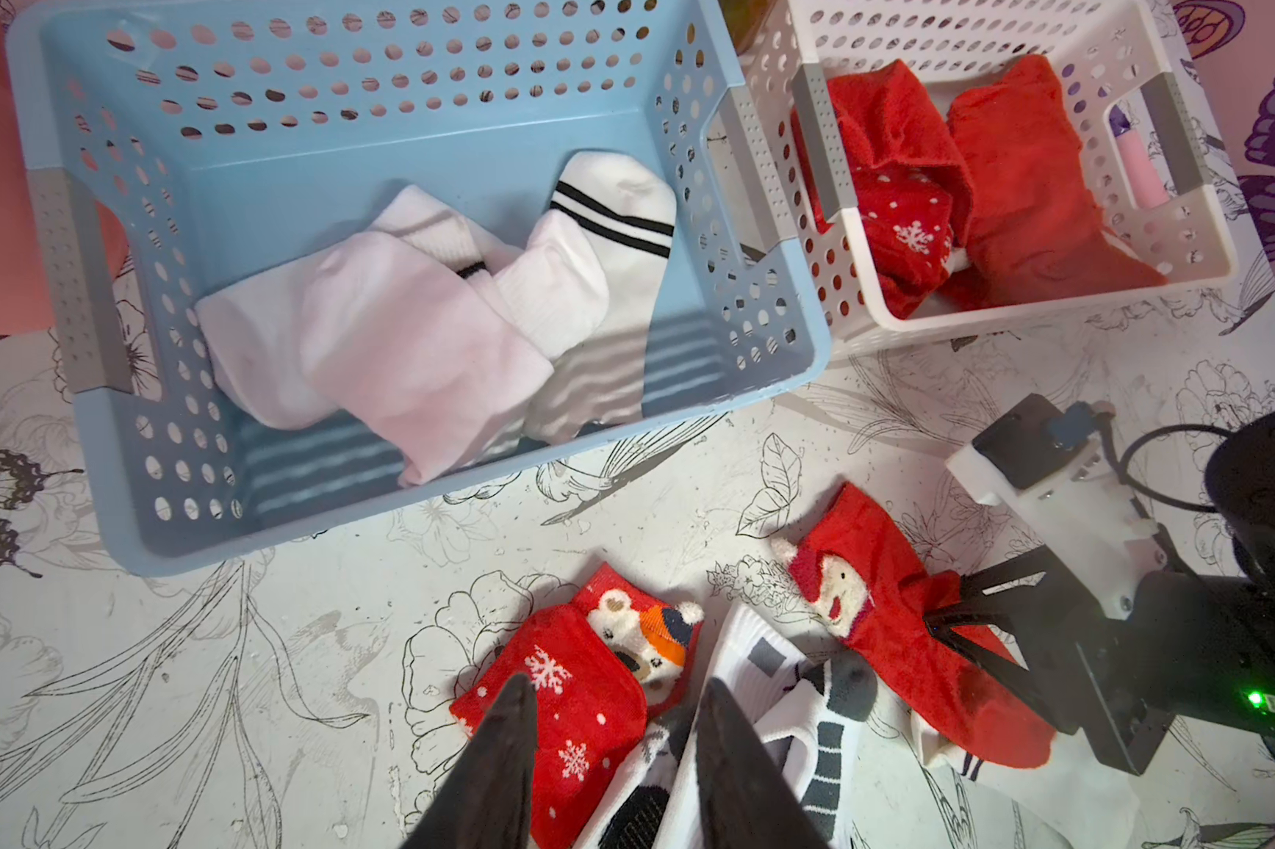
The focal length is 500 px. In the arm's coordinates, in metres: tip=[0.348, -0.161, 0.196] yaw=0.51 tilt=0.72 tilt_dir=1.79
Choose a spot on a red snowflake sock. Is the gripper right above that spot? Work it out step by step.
Red snowflake sock: at (579, 704)
Going straight down, the gripper lands at: (538, 599)
Gap right in the picture ≈ 0.019 m
Gap up in the picture ≈ -0.044 m
Picture right, in the arm's axes = (cos(yaw), sin(yaw)) = (cos(0.51), sin(0.51)) = (0.873, 0.488)
Picture up, in the arm's axes = (-sin(yaw), cos(yaw)) = (-0.488, 0.873)
Move = gap right × picture right + gap up × picture up = 0.019 × (0.873, 0.488) + (-0.044) × (-0.488, 0.873) = (0.038, -0.029) m
Goal = tip + move = (0.348, -0.161) + (0.038, -0.029) = (0.386, -0.190) m
Length of the move = √(0.038² + (-0.029)²) = 0.048 m
Lined up (within 0.02 m)? 0.048 ≥ 0.02, so no
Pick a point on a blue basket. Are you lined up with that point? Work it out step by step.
Blue basket: at (397, 85)
Going straight down, the gripper lands at: (538, 599)
Gap right in the picture ≈ -0.084 m
Gap up in the picture ≈ 0.249 m
Picture right, in the arm's axes = (cos(yaw), sin(yaw)) = (cos(0.51), sin(0.51)) = (0.873, 0.488)
Picture up, in the arm's axes = (-sin(yaw), cos(yaw)) = (-0.488, 0.873)
Move = gap right × picture right + gap up × picture up = -0.084 × (0.873, 0.488) + 0.249 × (-0.488, 0.873) = (-0.195, 0.176) m
Goal = tip + move = (0.348, -0.161) + (-0.195, 0.176) = (0.153, 0.015) m
Length of the move = √((-0.195)² + 0.176²) = 0.263 m
Lined up (within 0.02 m)? 0.263 ≥ 0.02, so no
